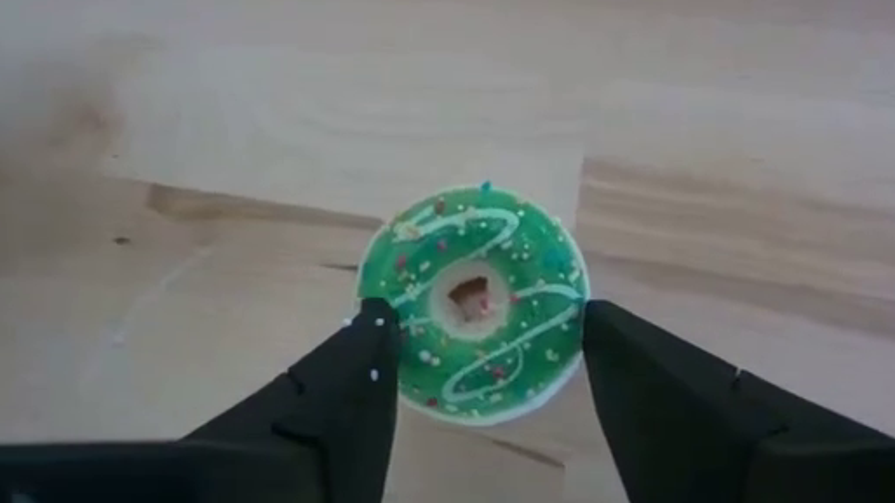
Which way and how far, on each of its three axes, should the hand travel to reach the green donut in centimeters? Count left and up and forward as positive.
=> (+0, +1, +0)
